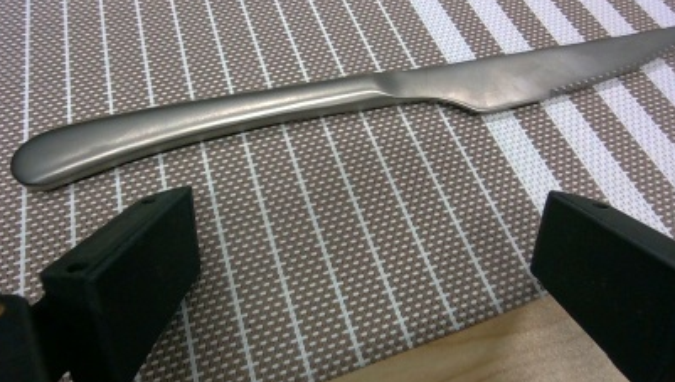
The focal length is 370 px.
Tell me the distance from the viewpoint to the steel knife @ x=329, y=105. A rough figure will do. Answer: Looks like 117 millimetres.
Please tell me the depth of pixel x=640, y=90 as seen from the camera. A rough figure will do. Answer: Depth: 131 millimetres.
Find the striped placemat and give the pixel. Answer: x=312, y=243
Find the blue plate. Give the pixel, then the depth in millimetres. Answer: I don't see a blue plate.
